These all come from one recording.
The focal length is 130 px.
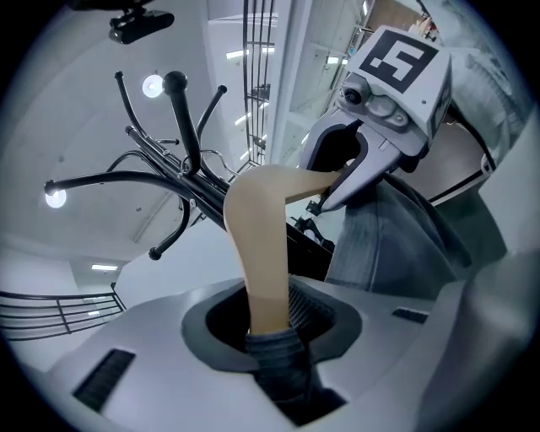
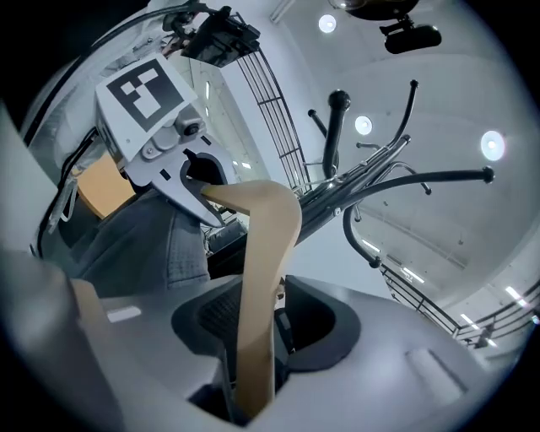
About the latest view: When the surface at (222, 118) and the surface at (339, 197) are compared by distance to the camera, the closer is the surface at (339, 197).
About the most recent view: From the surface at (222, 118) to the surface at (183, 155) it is 174.2 inches.
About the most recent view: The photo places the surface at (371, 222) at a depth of 184.1 inches.
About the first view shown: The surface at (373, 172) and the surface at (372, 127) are 1.7 inches apart.
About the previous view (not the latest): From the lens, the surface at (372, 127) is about 3.3 inches away.
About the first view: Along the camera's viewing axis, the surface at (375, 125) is 3.1 inches out.
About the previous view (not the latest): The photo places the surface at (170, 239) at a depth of 6.5 inches.
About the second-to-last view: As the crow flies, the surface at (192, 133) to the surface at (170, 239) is 6.1 inches.
